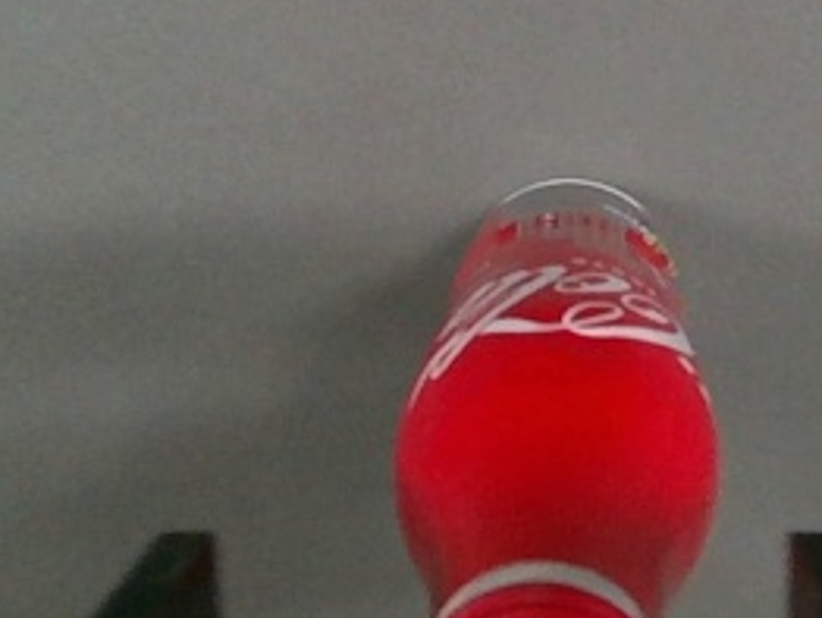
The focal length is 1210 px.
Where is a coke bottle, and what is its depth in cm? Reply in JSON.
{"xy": [560, 431], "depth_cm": 16.2}
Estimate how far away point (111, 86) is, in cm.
28.0
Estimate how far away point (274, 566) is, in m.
0.300
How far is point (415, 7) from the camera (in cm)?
27.8
